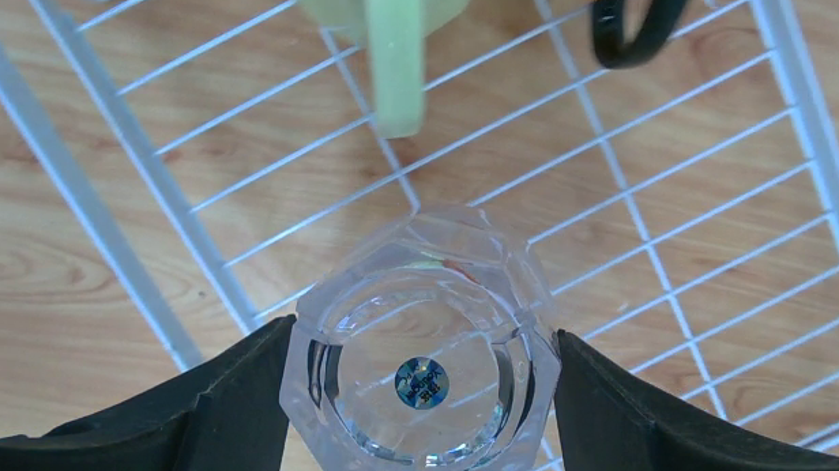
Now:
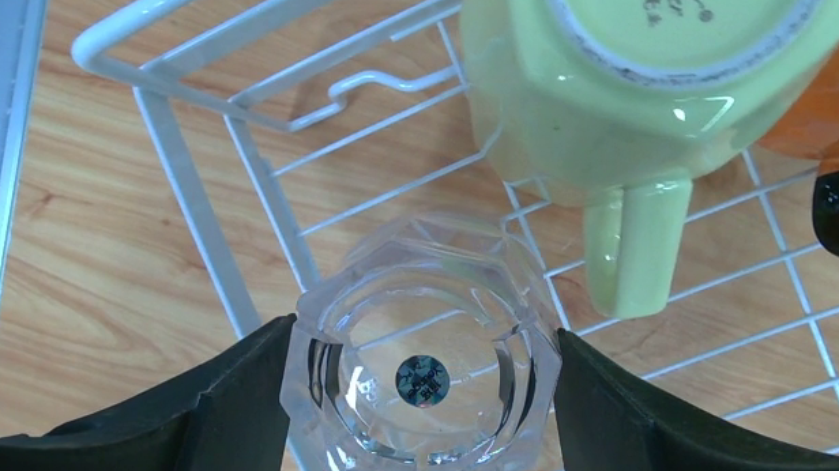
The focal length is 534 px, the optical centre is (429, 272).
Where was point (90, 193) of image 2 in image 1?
out of view
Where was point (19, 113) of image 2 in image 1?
out of view
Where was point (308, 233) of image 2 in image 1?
[138, 113]
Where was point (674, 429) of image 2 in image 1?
on the gripper
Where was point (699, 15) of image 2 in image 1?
out of view
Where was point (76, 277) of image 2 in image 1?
out of view
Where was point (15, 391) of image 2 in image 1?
out of view
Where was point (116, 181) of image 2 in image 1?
out of view
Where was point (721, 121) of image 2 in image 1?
out of view
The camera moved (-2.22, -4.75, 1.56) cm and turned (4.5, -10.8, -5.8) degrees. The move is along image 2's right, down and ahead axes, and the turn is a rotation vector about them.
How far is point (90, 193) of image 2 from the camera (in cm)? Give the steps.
In image 1: out of view, so can't triangulate
Depth by eye ≈ 27.4 cm
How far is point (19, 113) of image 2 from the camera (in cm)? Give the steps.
In image 1: out of view, so can't triangulate
Depth by eye ≈ 27.7 cm
